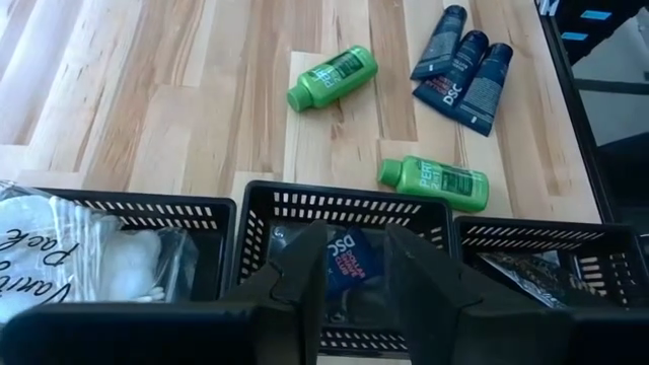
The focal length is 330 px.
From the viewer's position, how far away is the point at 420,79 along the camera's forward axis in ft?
1.184

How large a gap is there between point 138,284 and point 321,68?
0.242 m

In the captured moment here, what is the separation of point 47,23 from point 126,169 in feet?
0.630

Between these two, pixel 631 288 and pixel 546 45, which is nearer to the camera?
pixel 631 288

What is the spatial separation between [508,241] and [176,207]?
267 mm

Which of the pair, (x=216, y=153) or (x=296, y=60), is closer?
(x=216, y=153)

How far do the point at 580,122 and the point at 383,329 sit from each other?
1.053ft

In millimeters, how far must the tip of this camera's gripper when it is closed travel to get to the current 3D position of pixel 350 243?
167

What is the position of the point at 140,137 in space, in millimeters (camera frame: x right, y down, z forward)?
(-171, -45, 299)

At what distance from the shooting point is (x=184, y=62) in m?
0.335

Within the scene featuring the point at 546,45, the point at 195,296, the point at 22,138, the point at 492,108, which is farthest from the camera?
the point at 546,45

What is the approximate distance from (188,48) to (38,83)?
0.461 ft

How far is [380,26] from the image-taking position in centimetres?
38.5

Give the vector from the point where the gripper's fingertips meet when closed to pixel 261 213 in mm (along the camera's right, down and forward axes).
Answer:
(-62, 2, 151)

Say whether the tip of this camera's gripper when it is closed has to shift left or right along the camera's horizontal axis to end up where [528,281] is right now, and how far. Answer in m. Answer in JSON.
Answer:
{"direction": "right", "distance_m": 0.136}

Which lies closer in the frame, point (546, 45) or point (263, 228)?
point (263, 228)

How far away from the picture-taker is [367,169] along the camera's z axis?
315 mm

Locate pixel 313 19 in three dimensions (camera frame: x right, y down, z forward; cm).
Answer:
(-1.5, -19.2, 37.7)

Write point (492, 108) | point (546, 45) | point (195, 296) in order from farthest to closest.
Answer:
1. point (546, 45)
2. point (492, 108)
3. point (195, 296)

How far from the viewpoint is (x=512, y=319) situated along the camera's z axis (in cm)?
4.6

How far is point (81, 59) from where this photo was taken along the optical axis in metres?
0.322

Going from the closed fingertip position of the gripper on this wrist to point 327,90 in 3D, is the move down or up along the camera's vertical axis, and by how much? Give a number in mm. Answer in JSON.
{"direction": "up", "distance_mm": 111}

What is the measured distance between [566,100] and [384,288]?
311 mm

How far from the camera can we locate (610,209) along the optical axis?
32.6 centimetres

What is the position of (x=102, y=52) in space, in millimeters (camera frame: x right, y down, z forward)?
(-226, -136, 328)

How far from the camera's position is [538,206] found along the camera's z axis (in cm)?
32.1

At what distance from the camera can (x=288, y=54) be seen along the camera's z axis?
35.4cm
